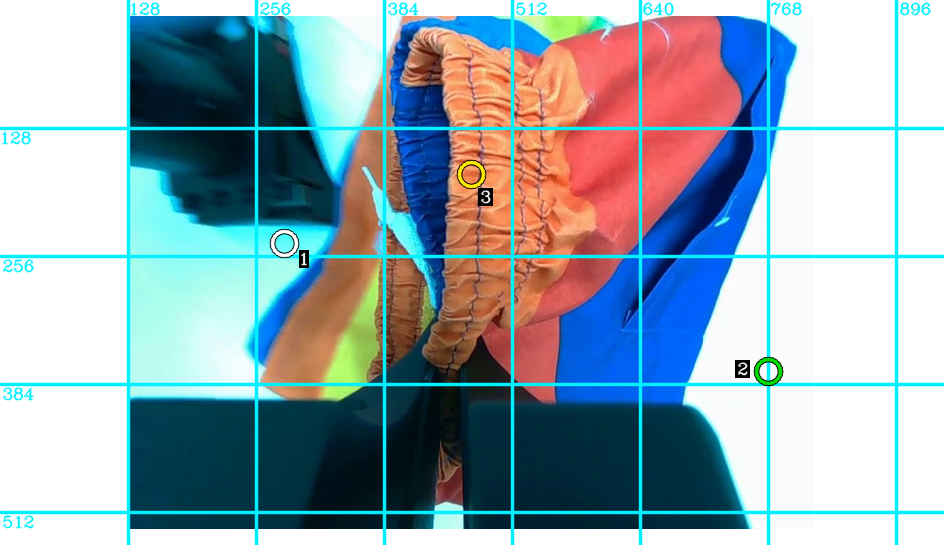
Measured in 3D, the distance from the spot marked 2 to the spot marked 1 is 15 in.
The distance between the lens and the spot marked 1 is 12 in.
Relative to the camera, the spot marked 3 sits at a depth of 4 in.
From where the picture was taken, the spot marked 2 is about 13 in away.
